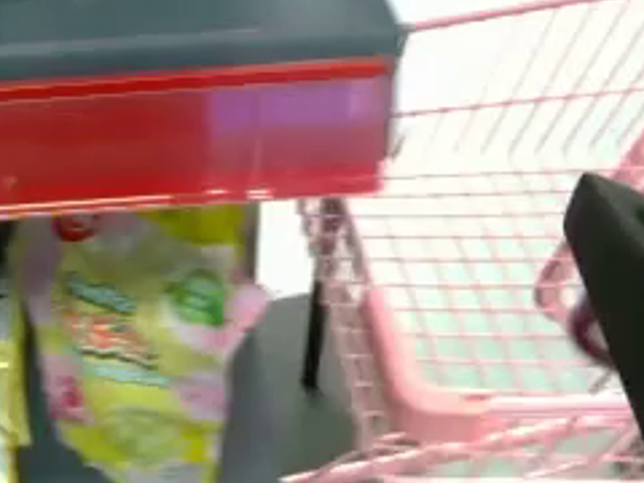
Prompt: The point at (226,159) — depth? Answer in a sentence.
Response: The camera is 24.0 cm from the point at (226,159).

Prompt: What's the distance from my viewpoint to the point at (146,444)? Answer in a sentence.
Response: I'd estimate 54.3 cm.

Prompt: I want the one farther from the camera, the point at (175,465) or the point at (216,275). Answer in a sentence.
Response: The point at (175,465) is the more distant one.

